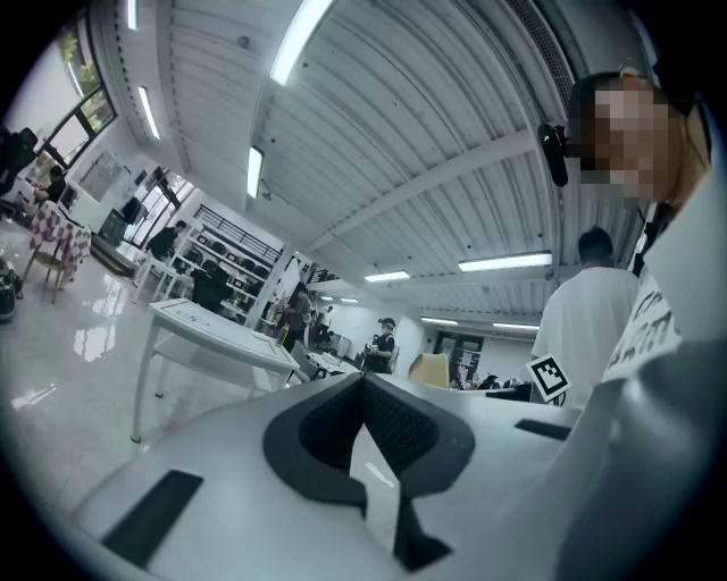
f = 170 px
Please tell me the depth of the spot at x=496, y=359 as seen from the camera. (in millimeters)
4359 mm
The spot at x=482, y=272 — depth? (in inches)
112.2 in
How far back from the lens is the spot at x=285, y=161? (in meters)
2.113 m
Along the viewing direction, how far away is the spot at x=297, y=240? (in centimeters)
442.6 cm
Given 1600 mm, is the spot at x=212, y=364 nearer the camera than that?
yes
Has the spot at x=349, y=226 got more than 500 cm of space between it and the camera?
no
